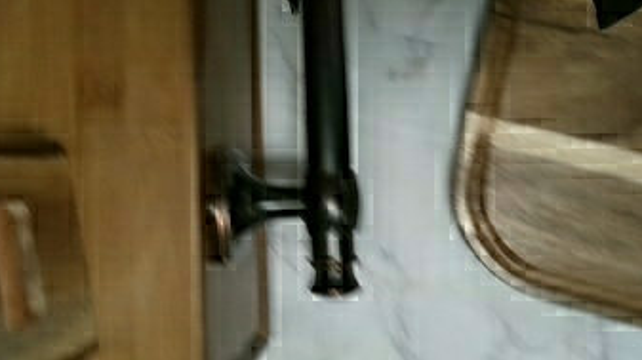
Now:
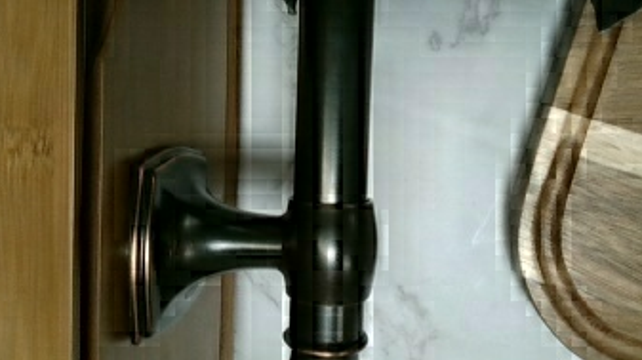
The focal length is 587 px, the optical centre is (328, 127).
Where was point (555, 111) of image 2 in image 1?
[472, 114]
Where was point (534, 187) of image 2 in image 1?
[464, 168]
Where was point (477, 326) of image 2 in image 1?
[436, 272]
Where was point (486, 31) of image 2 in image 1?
[424, 67]
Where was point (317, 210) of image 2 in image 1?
[319, 176]
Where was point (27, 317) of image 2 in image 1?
[169, 232]
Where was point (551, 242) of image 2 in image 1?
[479, 206]
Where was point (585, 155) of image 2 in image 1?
[494, 143]
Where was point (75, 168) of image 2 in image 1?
[194, 146]
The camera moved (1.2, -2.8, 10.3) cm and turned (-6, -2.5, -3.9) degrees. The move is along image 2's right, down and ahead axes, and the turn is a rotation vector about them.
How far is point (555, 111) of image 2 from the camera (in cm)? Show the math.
Same point in image 1: (472, 114)
Lens distortion: small
Without the rotation = (472, 114) rotated by (6, 2.5, 3.9) degrees = (503, 63)
Shift in x = 503 − 555 = -52 px
Pixels from centre = 503 − 328 = 175 px
Depth = (focal length × move right − pixels from centre × move ahead) ÷ shift = (587 × 1.2 − 175 × 10.3) ÷ (-52) = (704.4 − 1802.5) ÷ (-52) = -1098.1 ÷ (-52) = 21.1 cm
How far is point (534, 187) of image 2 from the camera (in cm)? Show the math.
Same point in image 1: (464, 168)
Lens distortion: small
Without the rotation = (464, 168) rotated by (6, 2.5, 3.9) degrees = (490, 117)
Shift in y = 117 − 187 = -70 px
Pixels from centre = 117 − 127 = -10 px
Depth = (focal length × move down − pixels from centre × move ahead) ÷ shift = (587 × (-2.8) − (-10) × 10.3) ÷ (-70) = (-1643.6 − (-103)) ÷ (-70) = -1540.6 ÷ (-70) = 22.0 cm
